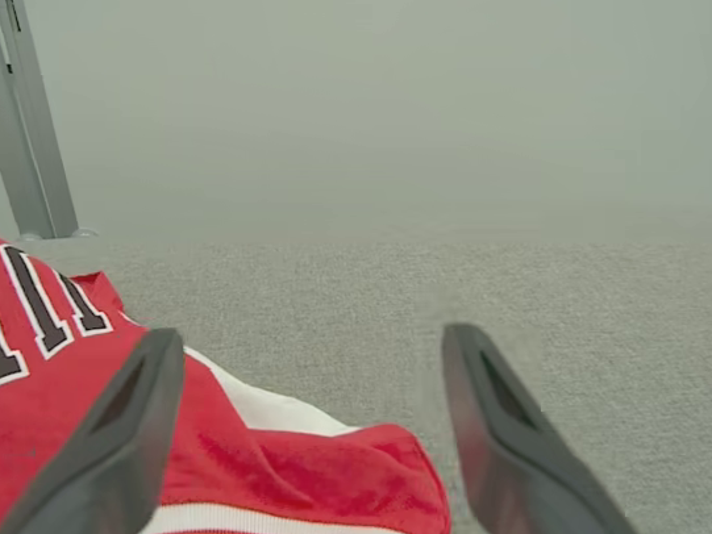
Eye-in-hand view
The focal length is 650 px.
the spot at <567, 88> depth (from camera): 30 inches
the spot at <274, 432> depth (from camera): 9 inches
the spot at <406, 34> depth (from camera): 28 inches
